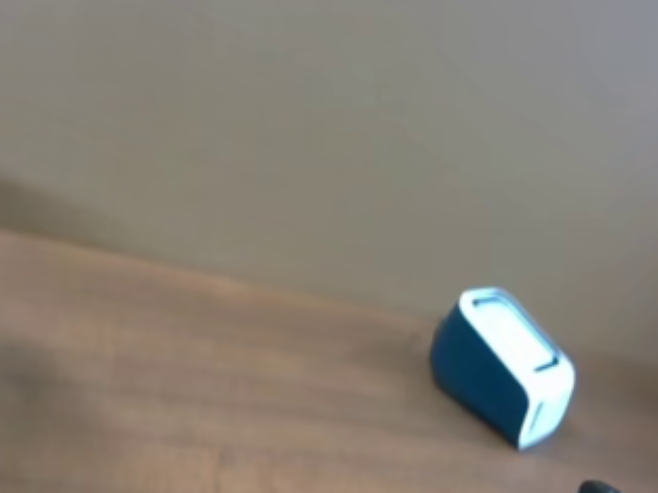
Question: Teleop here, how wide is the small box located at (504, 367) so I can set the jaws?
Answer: 13.1cm

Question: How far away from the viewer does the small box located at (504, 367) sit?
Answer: 49.0cm

